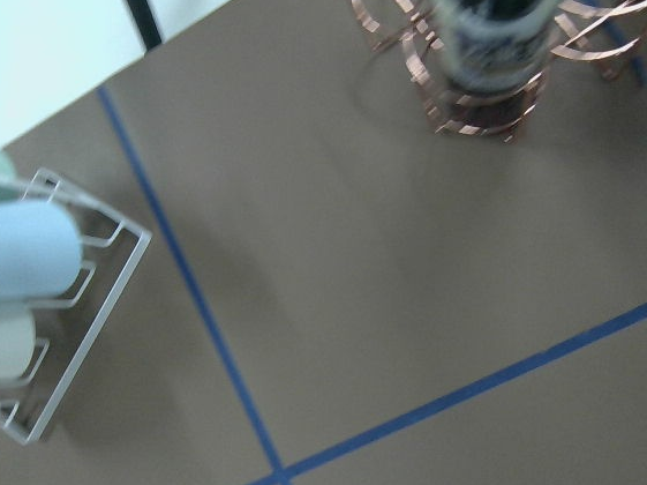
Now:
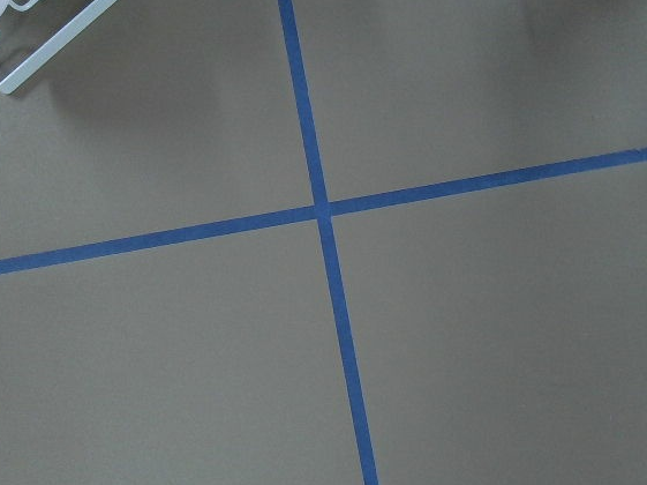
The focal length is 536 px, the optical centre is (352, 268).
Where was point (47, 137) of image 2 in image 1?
[70, 466]
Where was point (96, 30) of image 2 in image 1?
[82, 374]
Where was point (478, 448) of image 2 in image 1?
out of view
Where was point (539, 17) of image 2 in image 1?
[415, 258]
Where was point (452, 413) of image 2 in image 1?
out of view
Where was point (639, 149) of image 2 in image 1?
[545, 350]
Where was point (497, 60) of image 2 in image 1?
[390, 307]
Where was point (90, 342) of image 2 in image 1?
out of view
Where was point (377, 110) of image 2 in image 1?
[302, 379]
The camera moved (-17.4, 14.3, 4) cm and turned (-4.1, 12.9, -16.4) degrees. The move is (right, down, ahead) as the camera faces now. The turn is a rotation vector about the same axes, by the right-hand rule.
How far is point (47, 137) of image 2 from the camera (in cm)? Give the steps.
In image 1: (70, 466)
Lens distortion: small
Without the rotation = (70, 466) rotated by (4.1, -12.9, 16.4) degrees = (-148, 335)
Disparity in y = 335 − 137 = 198 px
Pixels from centre = 335 − 268 = 67 px
Depth = (focal length × move down − pixels from centre × move ahead) / disparity = (536 × 14.3 − 67 × 4) / 198 = (7664.8 − 268) / 198 = 7396.8 / 198 = 37.4 cm
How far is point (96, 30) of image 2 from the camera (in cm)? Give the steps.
In image 1: (82, 374)
Lens distortion: small
Without the rotation = (82, 374) rotated by (4.1, -12.9, 16.4) degrees = (-106, 237)
Disparity in y = 237 − 30 = 207 px
Pixels from centre = 237 − 268 = -31 px
Depth = (focal length × move down − pixels from centre × move ahead) / disparity = (536 × 14.3 − (-31) × 4) / 207 = (7664.8 − (-124)) / 207 = 7788.8 / 207 = 37.6 cm
